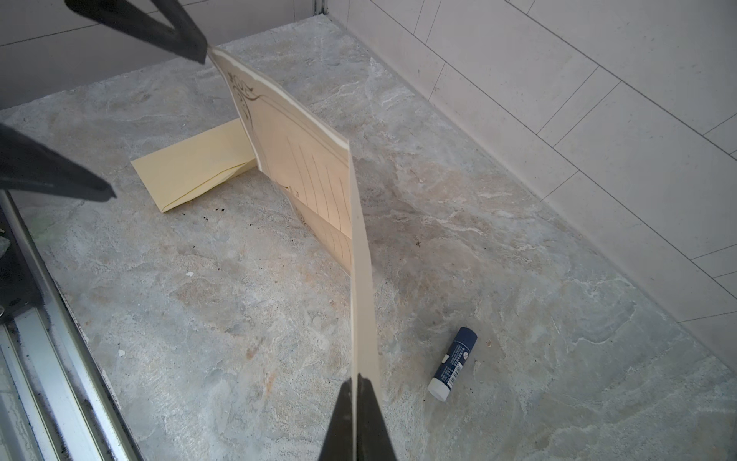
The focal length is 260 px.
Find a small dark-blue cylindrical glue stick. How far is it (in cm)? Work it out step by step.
Pixel: (454, 360)
Edges: (434, 396), (470, 329)
Span in pixels = sqrt((470 - 434)^2 + (396 - 329)^2) = 76 px
Actual span: about 9.9 cm
Distance = focal length * actual span / span in pixels = 260 * 9.9 / 76 = 33.9 cm
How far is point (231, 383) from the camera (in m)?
0.319
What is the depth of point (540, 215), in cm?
51.0
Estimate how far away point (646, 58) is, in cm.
35.7
